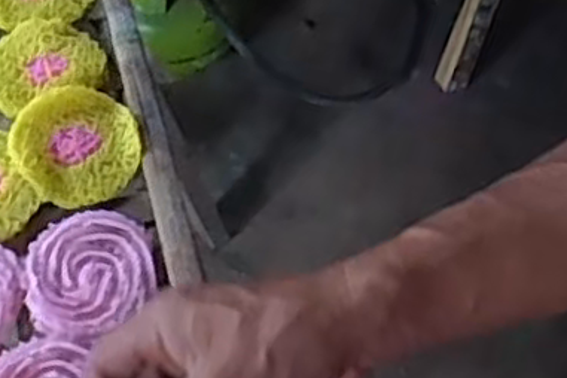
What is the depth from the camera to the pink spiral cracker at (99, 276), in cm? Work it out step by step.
Edges: (87, 210), (87, 343)
Actual span parallel to the image plane: about 7.6 cm
Apparent span = 343 - 210 = 133 px
Focal length: about 970 px
Depth = focal length * actual span / apparent span = 970 * 7.6 / 133 = 55.4 cm
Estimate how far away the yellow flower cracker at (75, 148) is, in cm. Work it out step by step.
Edges: (8, 147), (142, 147)
Actual span parallel to the image plane: about 8.4 cm
Apparent span = 142 - 8 = 134 px
Depth = focal length * actual span / apparent span = 970 * 8.4 / 134 = 60.8 cm
